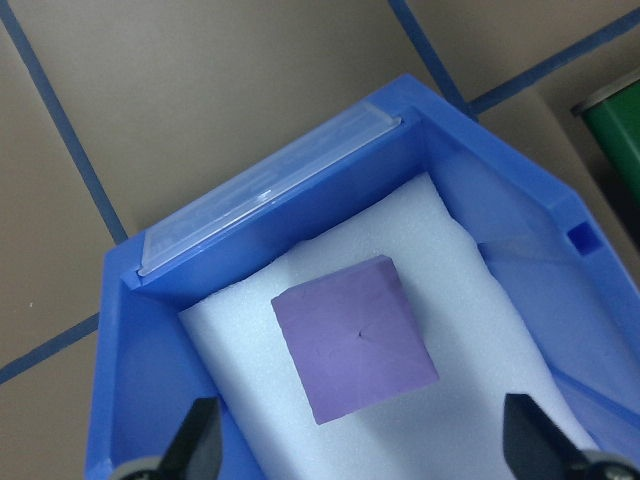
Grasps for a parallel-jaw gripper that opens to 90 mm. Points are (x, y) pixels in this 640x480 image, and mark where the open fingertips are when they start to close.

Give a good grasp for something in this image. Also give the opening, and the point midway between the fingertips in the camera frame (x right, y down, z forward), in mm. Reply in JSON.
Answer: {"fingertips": [[280, 357], [428, 301]], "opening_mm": 80, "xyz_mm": [15, 45, 234]}

